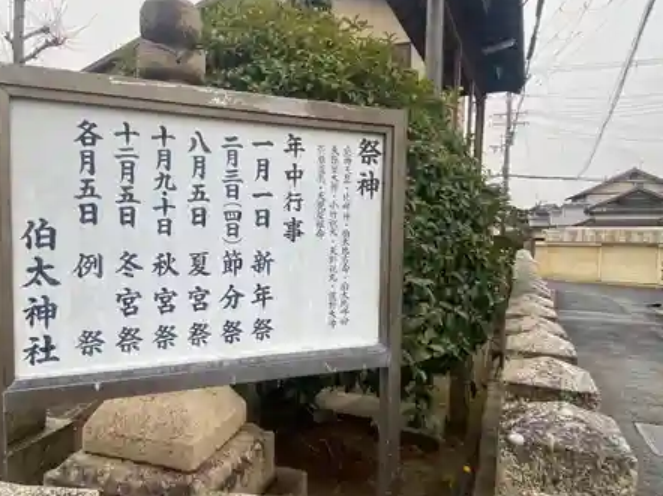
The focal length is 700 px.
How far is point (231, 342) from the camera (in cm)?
193.2
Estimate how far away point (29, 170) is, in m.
1.667
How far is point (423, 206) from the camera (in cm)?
348.0
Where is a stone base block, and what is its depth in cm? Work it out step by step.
Pixel: (165, 493)
Endpoints: (48, 484), (273, 466)
Size in pixels = sqrt((273 - 48)**2 + (484 - 466)**2) = 226 px
Physical size ~ 71.7 cm
Distance = focal length * physical size / size in pixels = 700 * 71.7 / 226 = 222.1 cm
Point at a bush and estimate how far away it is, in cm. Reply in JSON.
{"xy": [435, 167], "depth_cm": 360.0}
